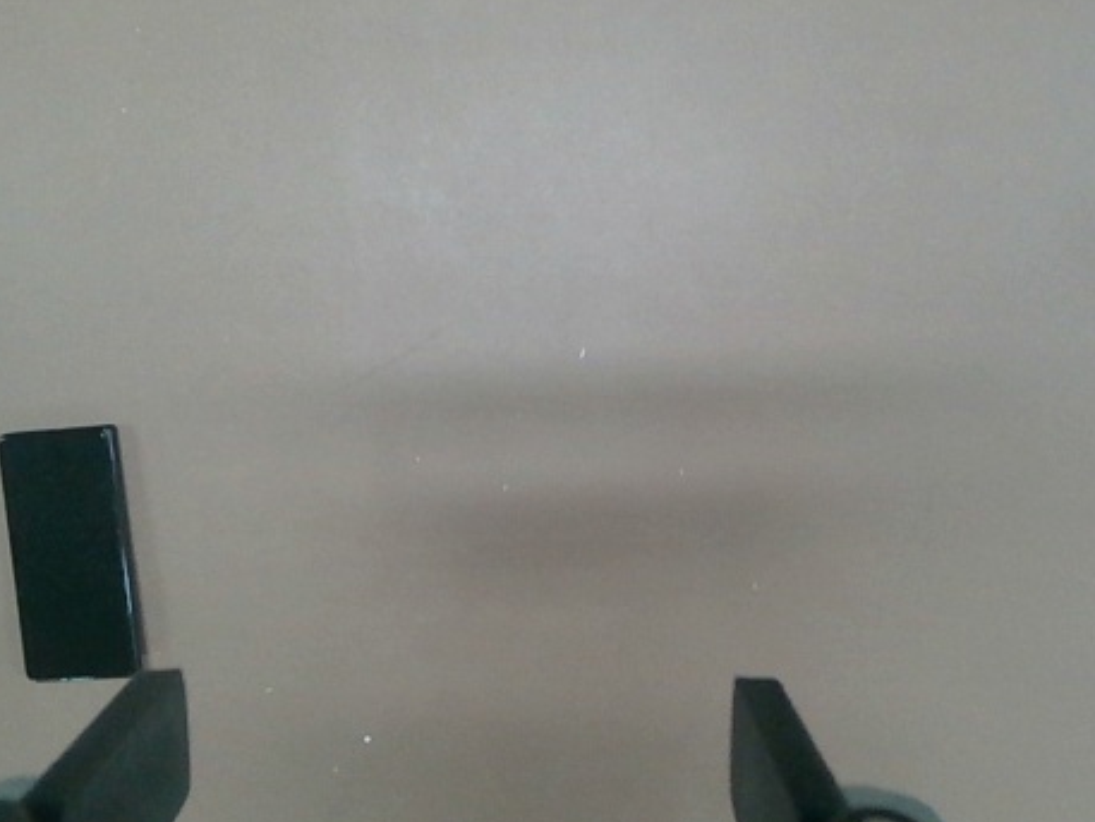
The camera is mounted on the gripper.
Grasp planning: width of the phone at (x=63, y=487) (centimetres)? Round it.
I'd say 7cm.
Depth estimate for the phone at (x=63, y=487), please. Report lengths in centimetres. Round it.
Maybe 56cm.
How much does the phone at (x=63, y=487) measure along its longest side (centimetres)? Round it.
I make the phone at (x=63, y=487) about 16cm.
